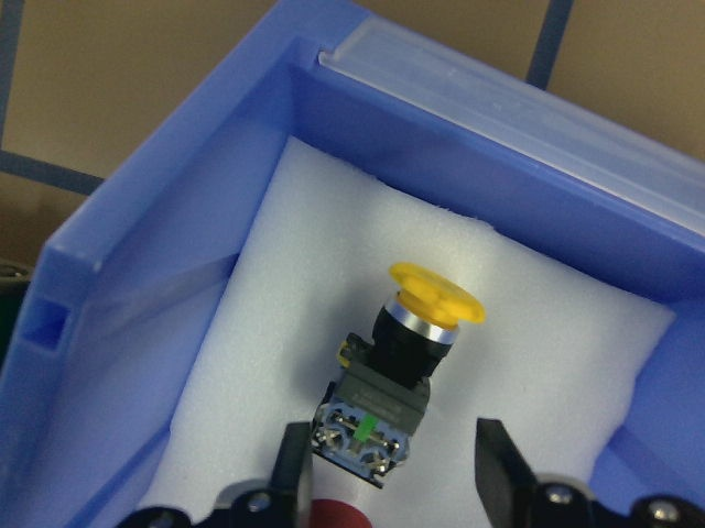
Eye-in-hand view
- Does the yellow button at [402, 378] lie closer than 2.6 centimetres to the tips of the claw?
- no
